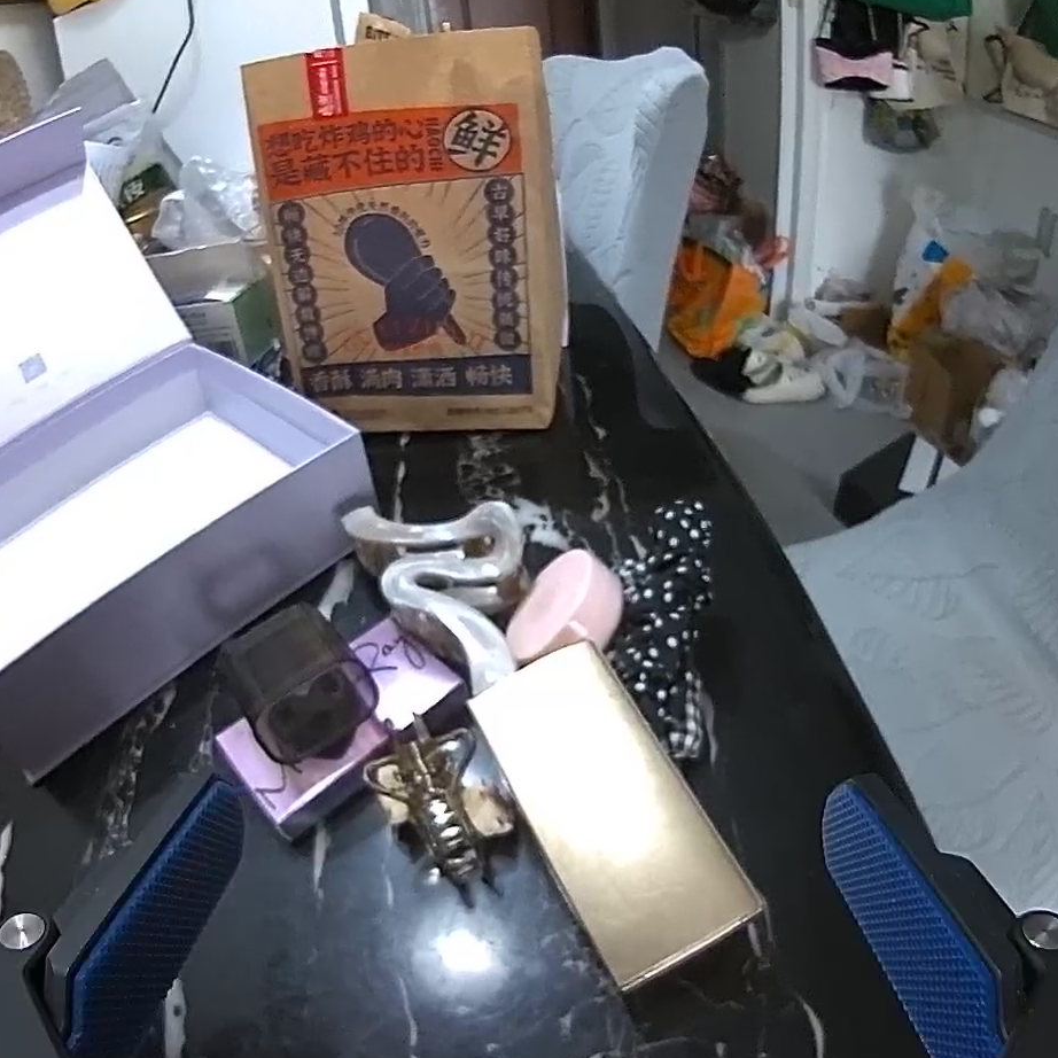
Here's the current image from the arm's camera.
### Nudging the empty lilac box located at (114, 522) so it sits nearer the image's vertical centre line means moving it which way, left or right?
Right

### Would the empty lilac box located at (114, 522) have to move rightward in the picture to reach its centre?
Yes

